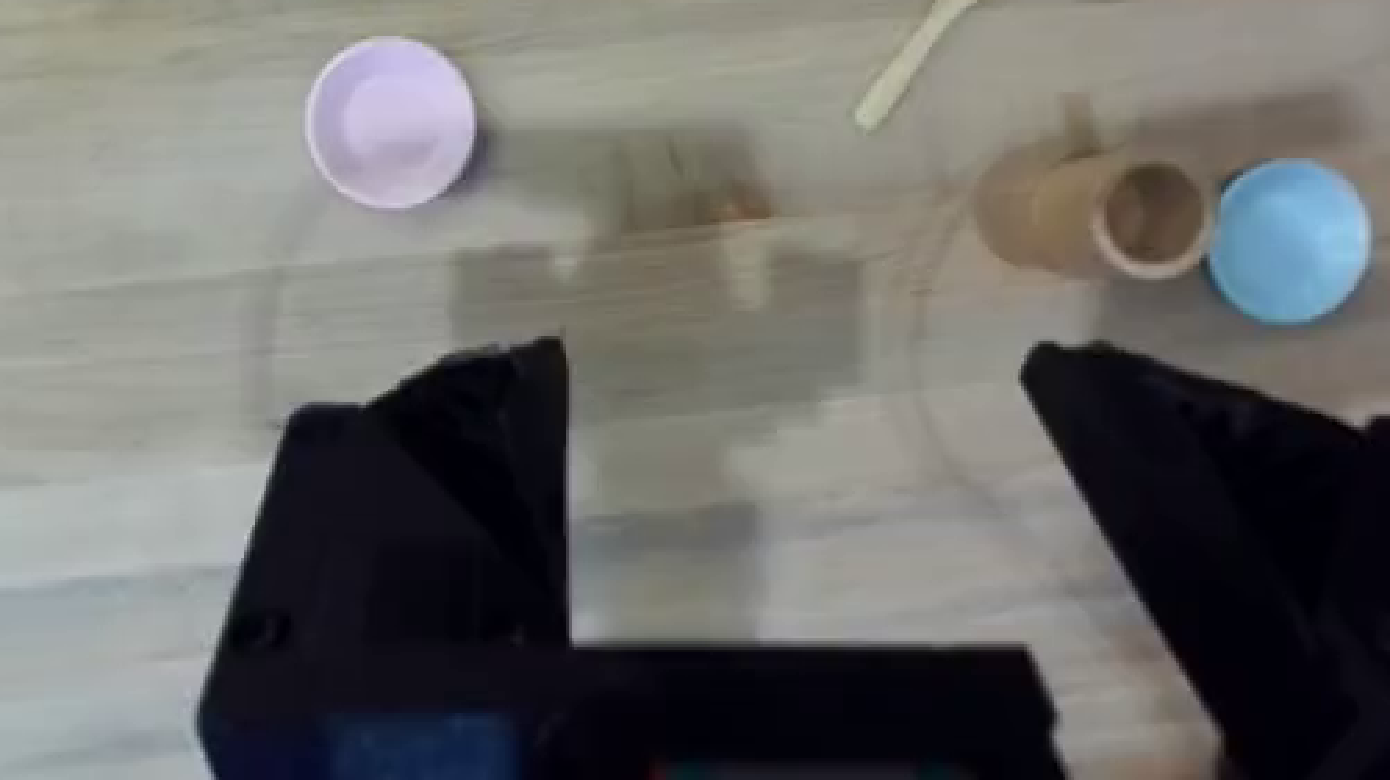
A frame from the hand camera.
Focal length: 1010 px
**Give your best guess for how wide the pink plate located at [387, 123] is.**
About 80 millimeters

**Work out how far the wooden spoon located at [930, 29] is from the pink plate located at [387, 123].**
About 264 millimeters

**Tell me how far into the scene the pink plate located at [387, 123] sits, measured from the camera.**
About 475 millimeters

